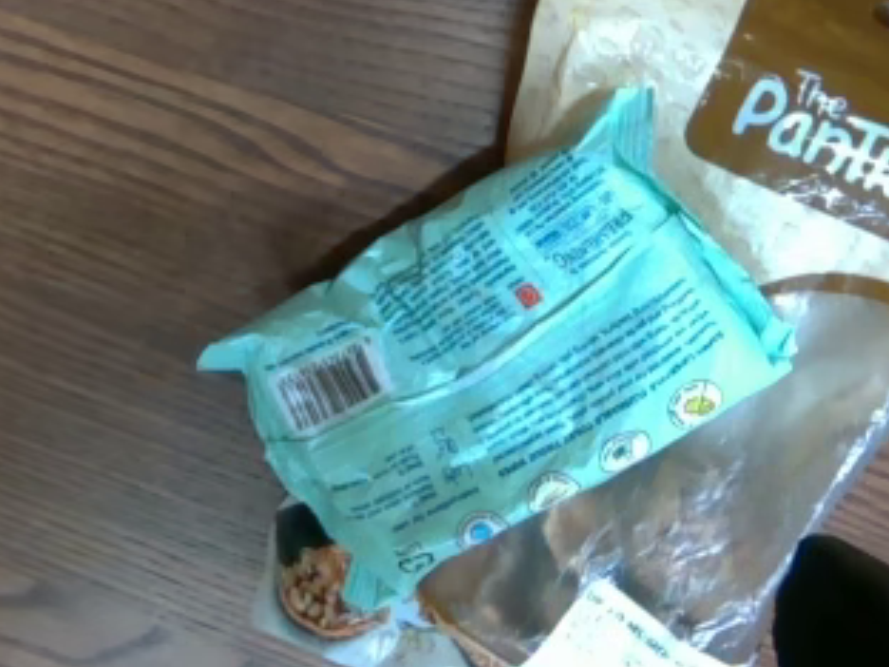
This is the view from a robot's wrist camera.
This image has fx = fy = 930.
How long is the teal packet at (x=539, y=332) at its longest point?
About 11.4 cm
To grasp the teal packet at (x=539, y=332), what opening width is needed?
About 7.2 cm
